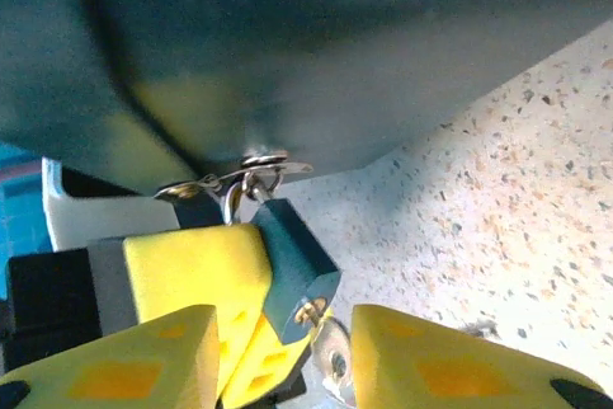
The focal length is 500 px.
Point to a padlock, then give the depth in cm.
(295, 267), 10.8 cm
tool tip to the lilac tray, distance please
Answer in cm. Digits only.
not visible
